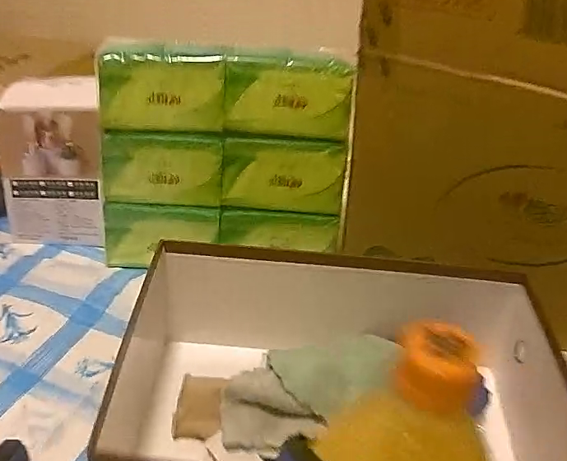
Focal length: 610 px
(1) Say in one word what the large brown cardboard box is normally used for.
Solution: Storage
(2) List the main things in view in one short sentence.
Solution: There is an open box with crumpled cloths in it, a blurry yellow object with an orange top, a stack of green packs, a small white box and a large cardboard box on a blue and white cloth.
(3) How far into the scene is the green tissue packs at (234,149), counting from the camera, in cm?
Solution: 65.3
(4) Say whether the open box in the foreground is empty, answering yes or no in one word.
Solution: No
